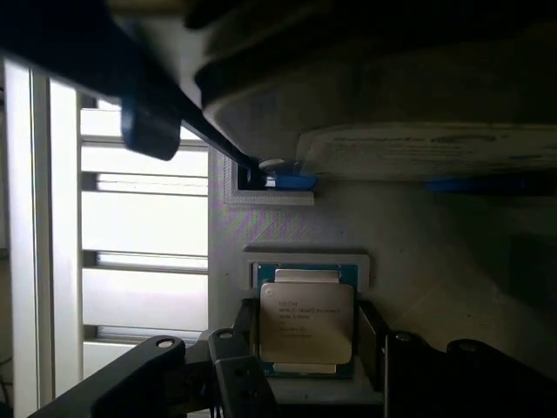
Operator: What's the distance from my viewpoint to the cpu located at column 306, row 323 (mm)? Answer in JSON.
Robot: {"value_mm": 151}
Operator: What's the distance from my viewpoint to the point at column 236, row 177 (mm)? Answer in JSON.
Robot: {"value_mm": 124}
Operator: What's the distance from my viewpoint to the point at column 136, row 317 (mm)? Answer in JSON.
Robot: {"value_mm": 176}
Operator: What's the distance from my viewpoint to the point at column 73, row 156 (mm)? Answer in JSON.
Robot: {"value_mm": 170}
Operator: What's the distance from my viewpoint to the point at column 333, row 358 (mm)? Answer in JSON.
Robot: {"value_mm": 151}
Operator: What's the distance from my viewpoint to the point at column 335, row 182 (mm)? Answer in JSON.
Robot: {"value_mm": 160}
